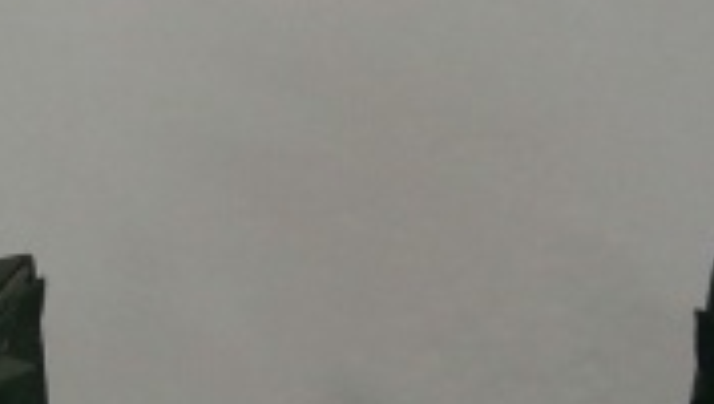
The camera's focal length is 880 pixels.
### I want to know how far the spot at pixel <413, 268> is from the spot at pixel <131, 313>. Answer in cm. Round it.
roughly 5 centimeters

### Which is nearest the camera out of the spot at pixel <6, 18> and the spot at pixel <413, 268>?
the spot at pixel <413, 268>

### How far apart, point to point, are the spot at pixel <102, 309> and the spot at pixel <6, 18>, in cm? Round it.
roughly 8 centimeters

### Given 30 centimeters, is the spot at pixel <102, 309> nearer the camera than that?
yes

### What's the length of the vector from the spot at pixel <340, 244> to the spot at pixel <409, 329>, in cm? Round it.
roughly 2 centimeters

